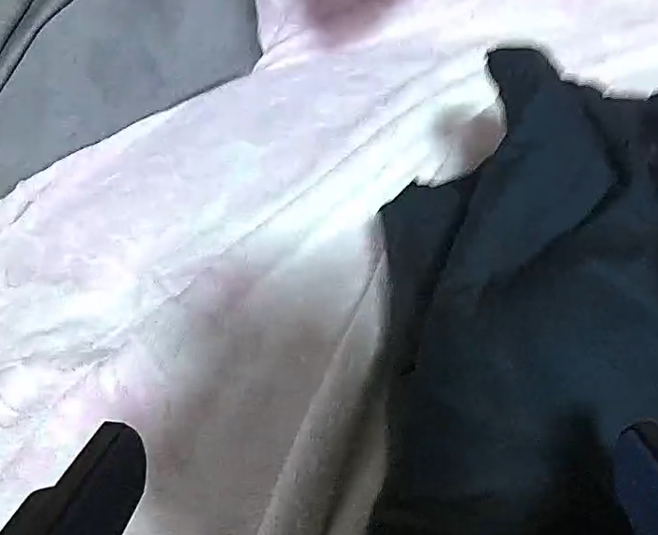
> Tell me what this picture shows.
A dark cloth lies on a rumpled pale pinkish-white fabric, with a grey surface at the upper left and two dark gripper fingertips at the bottom edges.
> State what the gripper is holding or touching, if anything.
The gripper does not appear to be holding anything between its open fingers.
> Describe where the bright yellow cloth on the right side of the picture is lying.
The cloth on the right is dark, nearly black, not yellow; it lies over the pale fabric.
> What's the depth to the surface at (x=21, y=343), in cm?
27.8 centimetres
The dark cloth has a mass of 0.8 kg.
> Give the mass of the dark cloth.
The dark cloth has a mass of 0.8 kg.
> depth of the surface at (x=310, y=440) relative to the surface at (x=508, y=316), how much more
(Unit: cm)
4.0 centimetres
